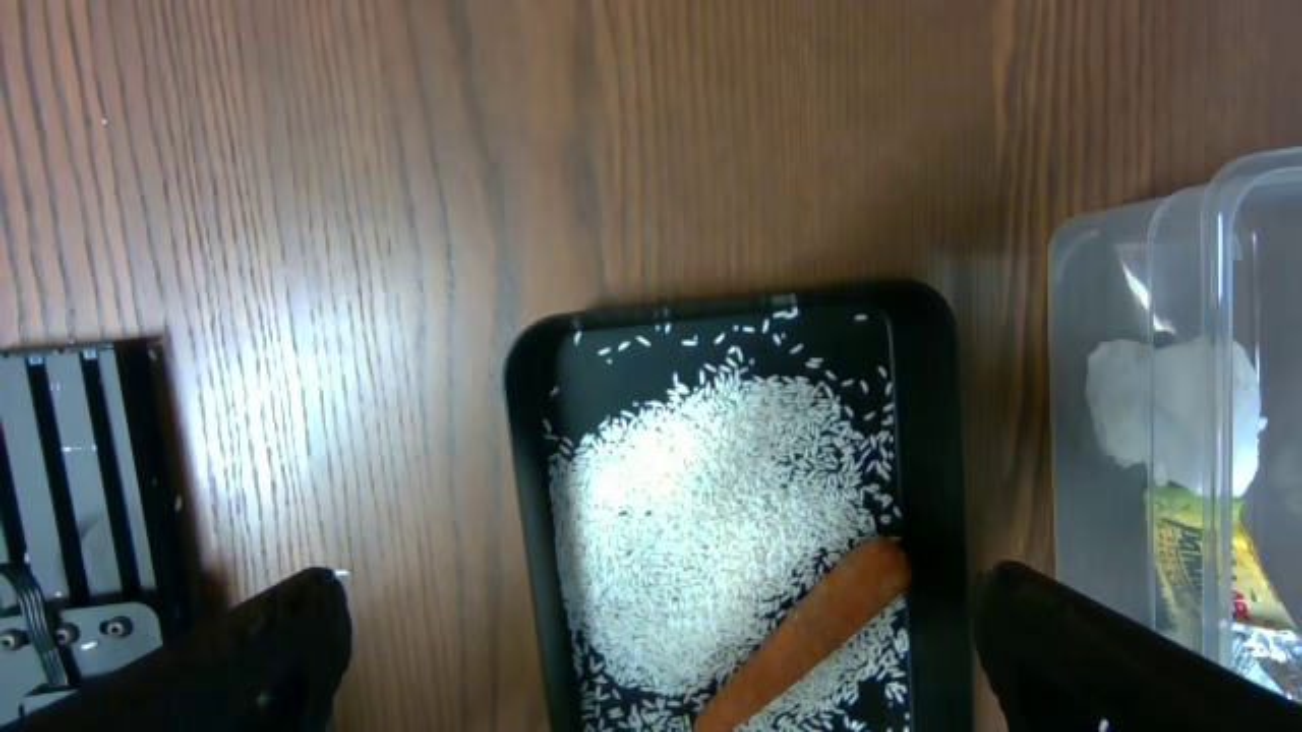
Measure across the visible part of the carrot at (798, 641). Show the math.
Real span ≈ 2.3 cm
Endpoints: (782, 623), (818, 662)
Span in pixels = sqrt((818 - 782)^2 + (662 - 623)^2) = 53 px
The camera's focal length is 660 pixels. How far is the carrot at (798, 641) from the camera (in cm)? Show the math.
Depth = focal length * real span / span in pixels = 660 * 2.3 / 53 = 28.6 cm
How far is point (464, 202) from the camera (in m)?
0.287
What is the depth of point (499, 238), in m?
0.290
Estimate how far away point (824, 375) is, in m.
0.311
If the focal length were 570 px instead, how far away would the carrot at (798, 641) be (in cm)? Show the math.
Depth = focal length * real span / span in pixels = 570 * 2.3 / 53 = 24.7 cm
